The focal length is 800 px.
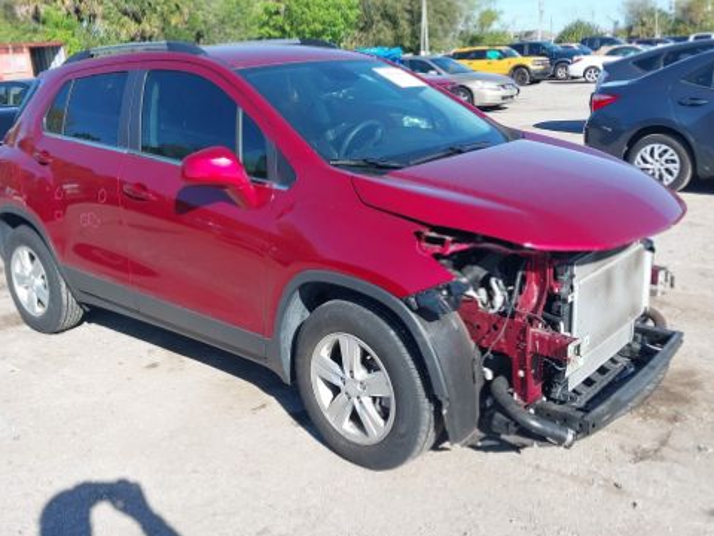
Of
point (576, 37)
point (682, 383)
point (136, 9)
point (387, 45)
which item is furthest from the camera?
point (576, 37)

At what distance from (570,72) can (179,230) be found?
94.5 feet

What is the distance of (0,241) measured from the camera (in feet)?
18.8

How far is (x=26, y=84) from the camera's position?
52.6 ft

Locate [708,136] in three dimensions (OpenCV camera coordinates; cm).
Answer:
(359, -135, 822)

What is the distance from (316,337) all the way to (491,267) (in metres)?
0.85

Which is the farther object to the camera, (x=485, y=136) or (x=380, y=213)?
(x=485, y=136)

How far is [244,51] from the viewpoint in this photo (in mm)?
4494

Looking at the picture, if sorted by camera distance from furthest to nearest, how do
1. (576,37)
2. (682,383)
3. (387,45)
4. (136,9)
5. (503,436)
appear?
1. (576,37)
2. (387,45)
3. (136,9)
4. (682,383)
5. (503,436)

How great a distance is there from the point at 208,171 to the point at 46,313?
2542 millimetres

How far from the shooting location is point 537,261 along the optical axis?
130 inches

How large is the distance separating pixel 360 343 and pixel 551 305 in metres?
0.83

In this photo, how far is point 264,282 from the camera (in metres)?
3.82

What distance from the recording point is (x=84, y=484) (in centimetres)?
372

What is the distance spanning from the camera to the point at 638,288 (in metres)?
3.94

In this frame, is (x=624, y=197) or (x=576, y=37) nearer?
(x=624, y=197)

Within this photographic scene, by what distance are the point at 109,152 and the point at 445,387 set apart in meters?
2.53

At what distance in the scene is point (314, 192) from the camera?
359 centimetres

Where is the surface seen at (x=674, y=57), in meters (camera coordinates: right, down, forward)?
(4.51, -2.99, 11.38)

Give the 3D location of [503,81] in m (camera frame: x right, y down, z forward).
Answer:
(3.69, -4.71, 20.06)

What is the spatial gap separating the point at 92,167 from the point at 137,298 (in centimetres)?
83

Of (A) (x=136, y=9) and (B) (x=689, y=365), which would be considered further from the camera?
(A) (x=136, y=9)

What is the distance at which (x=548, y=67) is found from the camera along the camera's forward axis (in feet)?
100.0
